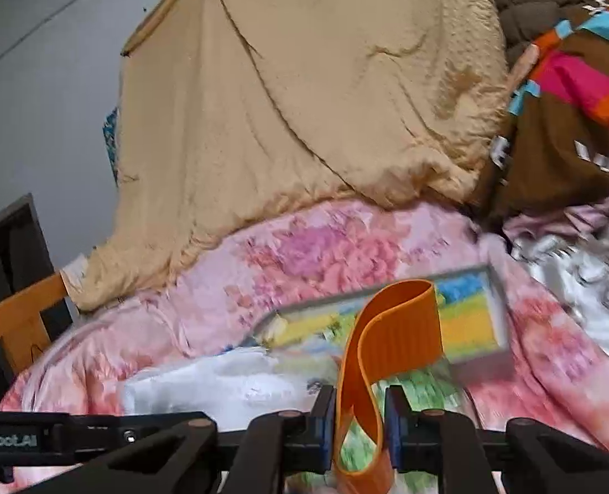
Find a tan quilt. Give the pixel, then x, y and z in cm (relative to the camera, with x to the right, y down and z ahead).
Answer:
(311, 78), at (0.7, -46.2, 105.6)

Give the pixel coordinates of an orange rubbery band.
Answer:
[391,339]

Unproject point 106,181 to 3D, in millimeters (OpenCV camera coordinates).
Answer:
(-757, -264, 1425)

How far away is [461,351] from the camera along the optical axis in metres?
0.402

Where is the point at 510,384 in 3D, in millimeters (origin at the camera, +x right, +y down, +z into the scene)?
(180, 119, 313)

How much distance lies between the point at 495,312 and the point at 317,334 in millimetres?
257

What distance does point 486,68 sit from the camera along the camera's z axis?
70.7cm

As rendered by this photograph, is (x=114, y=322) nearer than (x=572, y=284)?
No

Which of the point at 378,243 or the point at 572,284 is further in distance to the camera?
the point at 378,243

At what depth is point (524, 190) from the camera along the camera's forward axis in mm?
546

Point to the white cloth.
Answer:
[228,388]

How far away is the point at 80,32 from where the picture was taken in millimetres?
1315

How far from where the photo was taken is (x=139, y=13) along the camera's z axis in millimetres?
1273

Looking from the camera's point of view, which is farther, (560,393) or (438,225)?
(438,225)

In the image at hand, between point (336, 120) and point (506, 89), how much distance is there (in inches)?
17.02

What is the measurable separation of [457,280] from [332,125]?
56.8 centimetres

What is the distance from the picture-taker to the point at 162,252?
3.138 ft

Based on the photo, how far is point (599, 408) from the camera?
0.732ft

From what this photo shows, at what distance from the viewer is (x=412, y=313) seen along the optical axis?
0.523ft

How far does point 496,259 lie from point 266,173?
578mm
